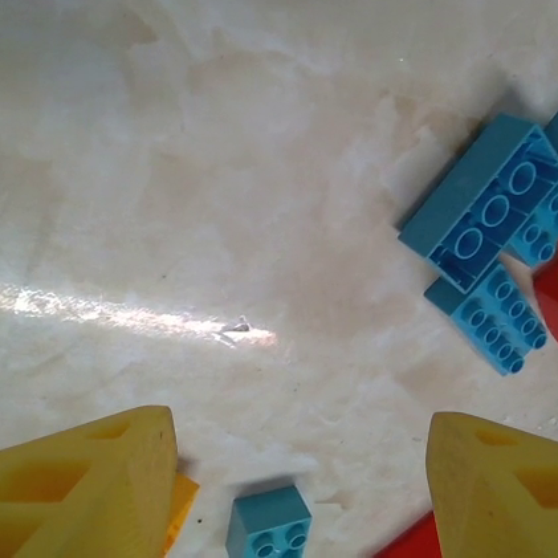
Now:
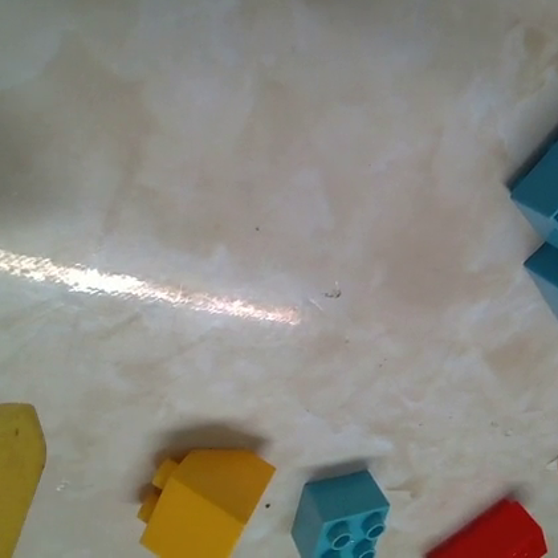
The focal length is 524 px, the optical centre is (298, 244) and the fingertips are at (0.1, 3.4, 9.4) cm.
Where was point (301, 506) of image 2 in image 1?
[232, 521]
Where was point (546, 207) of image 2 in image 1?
[424, 248]
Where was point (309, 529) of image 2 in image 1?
[238, 541]
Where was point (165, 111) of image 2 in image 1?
[71, 184]
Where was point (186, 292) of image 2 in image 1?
[102, 333]
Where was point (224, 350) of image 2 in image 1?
[144, 382]
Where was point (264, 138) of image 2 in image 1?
[163, 201]
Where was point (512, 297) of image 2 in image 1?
[417, 323]
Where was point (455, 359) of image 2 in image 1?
[368, 382]
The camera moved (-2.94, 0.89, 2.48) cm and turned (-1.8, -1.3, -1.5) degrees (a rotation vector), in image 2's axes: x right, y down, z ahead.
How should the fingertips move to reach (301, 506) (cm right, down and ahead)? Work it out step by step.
Same point in image 1: (232, 521)
Lens distortion: small
Without the rotation = (232, 521) rotated by (1.8, 1.3, 1.5) degrees = (238, 498)
Parallax in x = 238 − 301 = -63 px
Pixels from centre = 238 − 298 = -60 px
Depth = (focal length × move right − pixels from centre × move ahead) ÷ parallax = (524 × (-2.94) − (-60) × 2.48) ÷ (-63) = (-1540.56 − (-148.8)) ÷ (-63) = -1391.76 ÷ (-63) = 22.1 cm
Right of the camera ≈ 0.1 cm
Down from the camera ≈ 11.2 cm
From the fingertips = (right, down, depth) − fingertips = (0.1, 11.2, 22.1) − (0.1, 3.4, 9.4) = (0.0, 7.8, 12.7) cm
Would the fingertips close on that exact spot? no
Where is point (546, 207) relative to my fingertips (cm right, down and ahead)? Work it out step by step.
Same point in image 1: (424, 248)
Lens distortion: small
Without the rotation = (424, 248) rotated by (1.8, 1.3, 1.5) degrees = (437, 235)
Parallax in x = 437 − 546 = -109 px
Pixels from centre = 437 − 298 = 139 px
Depth = (focal length × move right − pixels from centre × move ahead) ÷ parallax = (524 × (-2.94) − 139 × 2.48) ÷ (-109) = (-1540.56 − 344.72) ÷ (-109) = -1885.28 ÷ (-109) = 17.3 cm
Right of the camera = (x − centre x) × depth ÷ focal length = (546 − 298) × 17.3 ÷ 524 = 8.2 cm
Down from the camera = (y − centre y) × depth ÷ focal length = (207 − 244) × 17.3 ÷ 524 = -1.2 cm
From the fingertips = (right, down, depth) − fingertips = (8.2, -1.2, 17.3) − (0.1, 3.4, 9.4) = (8.1, -4.6, 7.9) cm
Would the fingertips close on that exact spot? no
